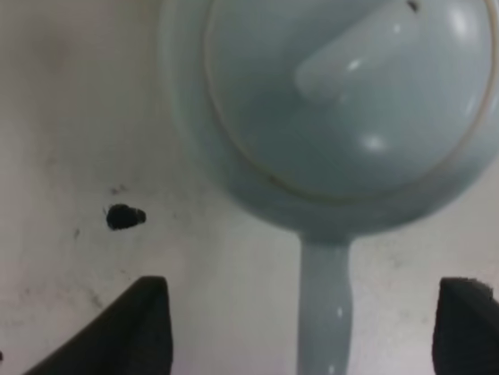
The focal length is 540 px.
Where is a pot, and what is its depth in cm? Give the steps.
Location: (324, 312)
Edge pixels: (196, 160), (492, 160)
Size in the image = 492 - 196 = 296 px
Real size ≈ 8.9 cm
Distance from the camera = focal length × real size / size in the image = 540 × 8.9 / 296 = 16.2 cm
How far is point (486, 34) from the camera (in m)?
0.159
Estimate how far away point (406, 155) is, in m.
0.162
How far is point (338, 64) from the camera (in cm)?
15.7
